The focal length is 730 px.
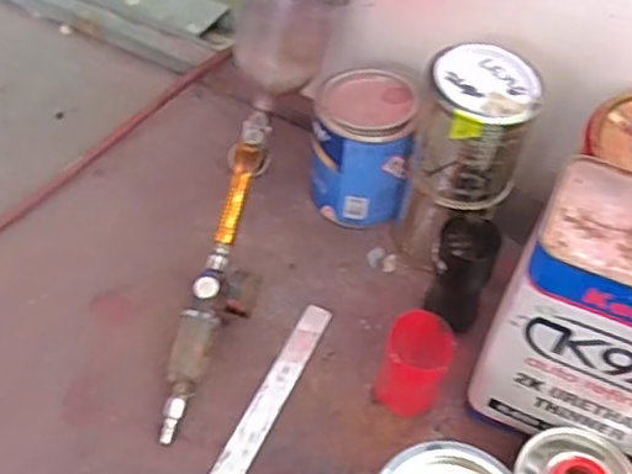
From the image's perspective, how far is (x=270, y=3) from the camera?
69.3 cm

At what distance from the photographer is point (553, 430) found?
23.11 inches

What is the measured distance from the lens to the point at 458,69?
641mm

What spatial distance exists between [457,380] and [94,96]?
0.555m

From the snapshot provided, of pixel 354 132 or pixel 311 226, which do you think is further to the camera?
pixel 311 226

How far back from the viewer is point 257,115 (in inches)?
28.84

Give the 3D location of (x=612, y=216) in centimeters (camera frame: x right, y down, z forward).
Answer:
(20.6, -1.4, 49.6)

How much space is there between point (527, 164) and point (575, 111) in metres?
0.070

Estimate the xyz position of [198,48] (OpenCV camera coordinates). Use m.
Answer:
(-0.149, -0.239, 0.932)

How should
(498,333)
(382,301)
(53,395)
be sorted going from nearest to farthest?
(498,333), (53,395), (382,301)

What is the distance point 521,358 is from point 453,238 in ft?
0.590

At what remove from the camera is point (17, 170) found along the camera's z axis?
0.839 meters

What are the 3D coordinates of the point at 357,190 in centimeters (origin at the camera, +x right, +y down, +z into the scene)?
(4.2, -4.7, 74.5)

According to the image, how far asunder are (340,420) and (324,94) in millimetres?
315

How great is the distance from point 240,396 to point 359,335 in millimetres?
131

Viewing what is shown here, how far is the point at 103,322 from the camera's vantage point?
0.703 metres

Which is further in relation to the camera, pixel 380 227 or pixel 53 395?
pixel 380 227

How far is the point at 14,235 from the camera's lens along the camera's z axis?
763mm

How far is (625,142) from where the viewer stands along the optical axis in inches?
23.88

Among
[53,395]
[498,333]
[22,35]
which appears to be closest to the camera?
[498,333]

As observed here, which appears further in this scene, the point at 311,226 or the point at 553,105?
the point at 311,226

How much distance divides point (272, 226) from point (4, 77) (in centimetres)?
40.0

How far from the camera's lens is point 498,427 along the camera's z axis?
2.144ft
